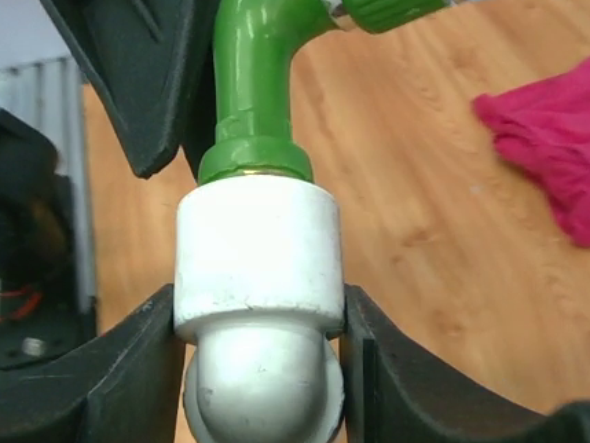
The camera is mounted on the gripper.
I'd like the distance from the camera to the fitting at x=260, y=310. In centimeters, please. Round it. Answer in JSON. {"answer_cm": 12}
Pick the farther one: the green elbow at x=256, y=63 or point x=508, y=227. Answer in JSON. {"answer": "point x=508, y=227"}
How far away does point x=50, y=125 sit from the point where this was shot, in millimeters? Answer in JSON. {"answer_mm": 648}
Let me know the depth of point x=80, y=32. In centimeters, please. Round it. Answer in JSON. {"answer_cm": 17}
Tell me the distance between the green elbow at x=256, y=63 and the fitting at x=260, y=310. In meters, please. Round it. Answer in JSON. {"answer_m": 0.06}
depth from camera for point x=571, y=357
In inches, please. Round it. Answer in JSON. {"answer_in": 18}
